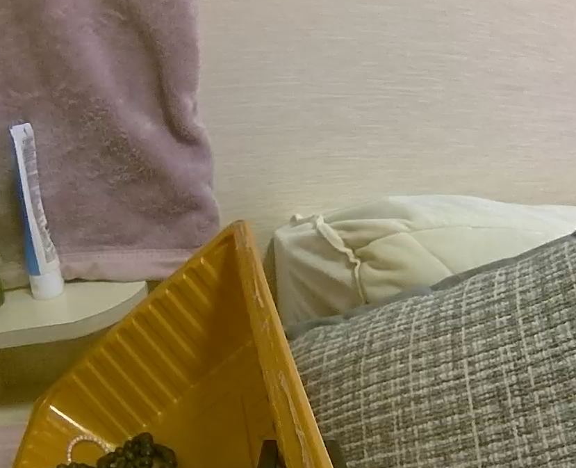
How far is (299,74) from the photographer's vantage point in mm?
459

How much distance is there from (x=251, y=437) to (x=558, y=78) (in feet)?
1.67

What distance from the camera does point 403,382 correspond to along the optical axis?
26.2cm

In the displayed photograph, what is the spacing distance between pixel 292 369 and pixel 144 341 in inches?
7.73

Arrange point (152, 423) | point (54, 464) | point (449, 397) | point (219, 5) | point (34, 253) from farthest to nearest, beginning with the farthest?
point (219, 5) → point (34, 253) → point (152, 423) → point (54, 464) → point (449, 397)

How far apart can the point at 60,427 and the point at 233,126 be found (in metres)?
0.29

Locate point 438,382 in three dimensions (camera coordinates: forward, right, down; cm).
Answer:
(24.8, 7.7, 7.4)

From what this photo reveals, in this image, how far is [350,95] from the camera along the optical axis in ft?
1.56

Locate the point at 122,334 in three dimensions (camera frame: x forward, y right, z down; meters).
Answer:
(0.314, -0.106, 0.061)

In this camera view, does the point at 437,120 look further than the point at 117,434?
Yes

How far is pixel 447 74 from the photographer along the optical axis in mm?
487

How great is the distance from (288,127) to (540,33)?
0.30m

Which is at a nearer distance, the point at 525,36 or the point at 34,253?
the point at 34,253

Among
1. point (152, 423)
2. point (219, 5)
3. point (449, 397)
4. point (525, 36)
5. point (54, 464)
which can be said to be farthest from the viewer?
point (525, 36)

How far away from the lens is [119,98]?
38.0cm

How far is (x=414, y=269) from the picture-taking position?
14.11 inches

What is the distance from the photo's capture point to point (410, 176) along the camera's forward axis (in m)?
0.51

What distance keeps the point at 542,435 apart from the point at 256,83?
1.211ft

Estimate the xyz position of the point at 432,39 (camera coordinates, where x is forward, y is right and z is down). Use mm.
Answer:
(474, 139, -197)

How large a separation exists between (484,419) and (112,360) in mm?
229

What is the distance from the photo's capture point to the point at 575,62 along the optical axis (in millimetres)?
510

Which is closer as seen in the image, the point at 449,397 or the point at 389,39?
the point at 449,397

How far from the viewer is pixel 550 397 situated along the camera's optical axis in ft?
0.67
